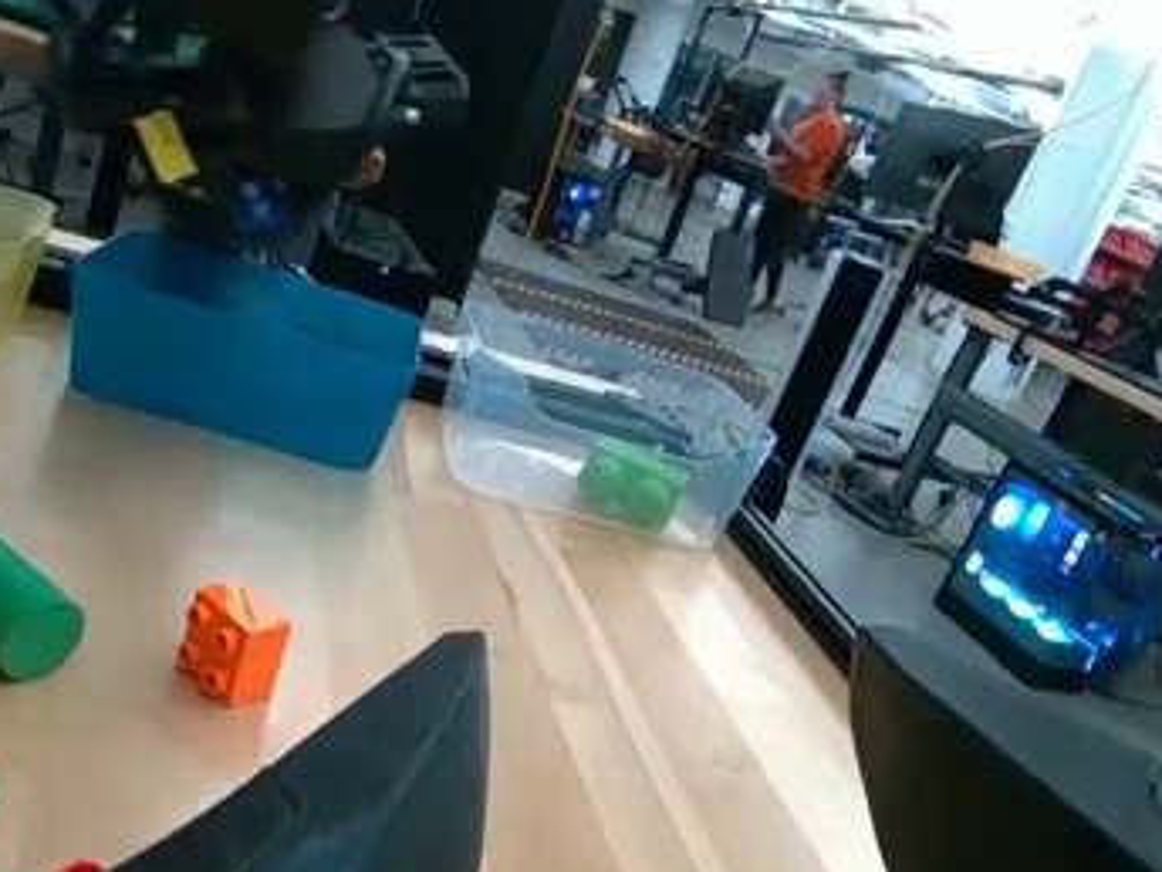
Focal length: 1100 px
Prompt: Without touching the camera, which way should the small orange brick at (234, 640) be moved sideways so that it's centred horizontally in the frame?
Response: right

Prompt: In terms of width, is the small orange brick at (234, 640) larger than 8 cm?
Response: no

